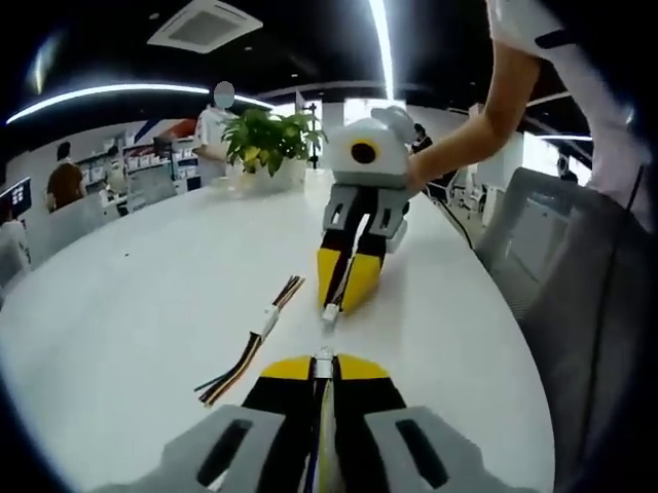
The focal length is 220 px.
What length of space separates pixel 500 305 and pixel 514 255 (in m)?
0.11

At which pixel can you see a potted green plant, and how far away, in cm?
(269, 139), 63.4 cm

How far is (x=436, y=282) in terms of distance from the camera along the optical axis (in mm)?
227

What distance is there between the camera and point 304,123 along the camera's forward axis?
64.6 cm

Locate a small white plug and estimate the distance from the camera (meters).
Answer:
[330,312], 0.163 meters

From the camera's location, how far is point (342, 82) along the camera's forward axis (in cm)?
377.4

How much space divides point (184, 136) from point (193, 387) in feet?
19.57

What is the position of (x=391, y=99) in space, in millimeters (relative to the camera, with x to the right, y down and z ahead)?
(1492, -3694, 4046)

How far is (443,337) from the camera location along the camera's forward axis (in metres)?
0.15

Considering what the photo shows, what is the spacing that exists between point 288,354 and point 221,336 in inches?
2.35

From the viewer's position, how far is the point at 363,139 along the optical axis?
16.9cm

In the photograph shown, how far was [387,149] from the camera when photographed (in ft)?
0.56

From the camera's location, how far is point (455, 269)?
253 mm

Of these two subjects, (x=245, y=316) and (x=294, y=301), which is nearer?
(x=245, y=316)

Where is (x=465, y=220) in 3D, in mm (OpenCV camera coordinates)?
(2265, -558, 3055)

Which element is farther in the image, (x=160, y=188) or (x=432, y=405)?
(x=160, y=188)

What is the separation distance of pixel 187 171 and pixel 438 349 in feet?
18.60

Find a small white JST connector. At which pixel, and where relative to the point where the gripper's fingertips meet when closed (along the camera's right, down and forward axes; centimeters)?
[324, 359], offset (0.0, 1.1, -0.9)

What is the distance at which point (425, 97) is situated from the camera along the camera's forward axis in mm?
3591

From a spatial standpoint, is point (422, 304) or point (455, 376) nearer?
point (455, 376)

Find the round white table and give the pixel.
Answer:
(135, 308)
